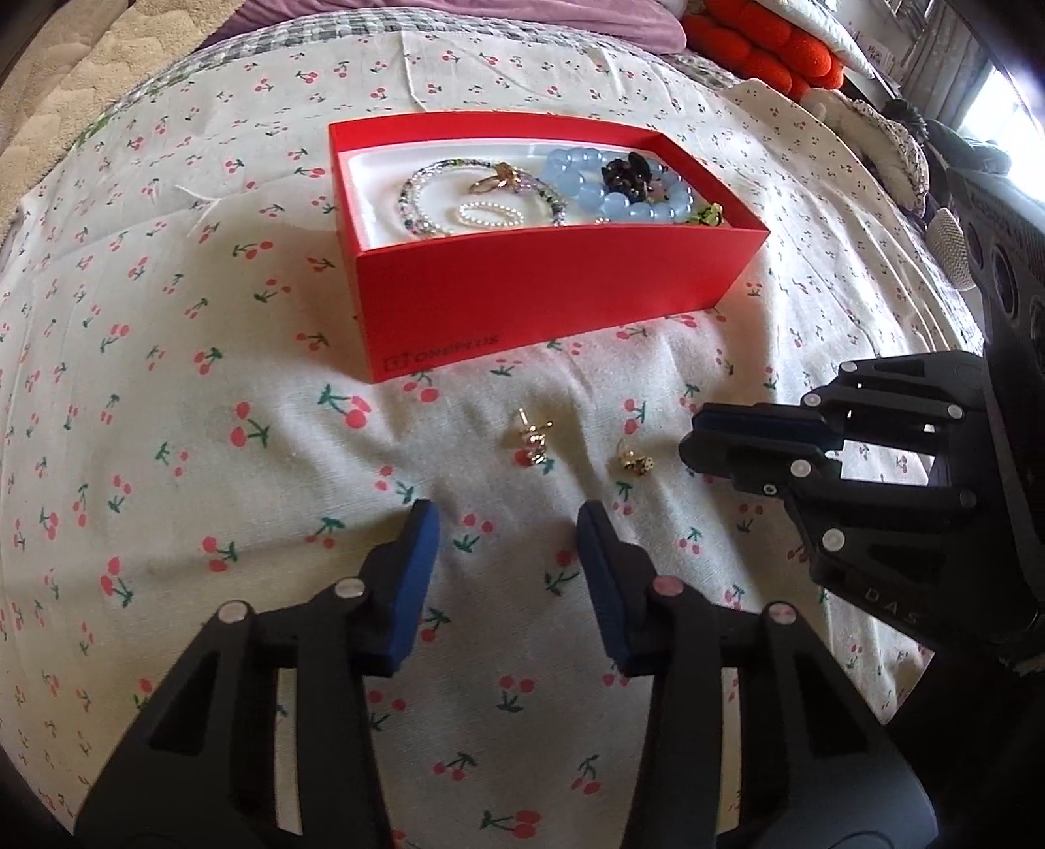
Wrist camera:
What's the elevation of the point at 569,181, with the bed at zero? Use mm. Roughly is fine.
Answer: 32 mm
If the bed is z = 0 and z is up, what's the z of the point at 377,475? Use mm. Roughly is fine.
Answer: 0 mm
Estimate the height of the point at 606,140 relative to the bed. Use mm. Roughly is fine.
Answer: 34 mm
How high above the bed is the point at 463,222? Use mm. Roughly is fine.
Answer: 26 mm
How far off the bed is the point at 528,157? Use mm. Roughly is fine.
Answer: 28 mm
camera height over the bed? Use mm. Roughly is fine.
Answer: 120 mm
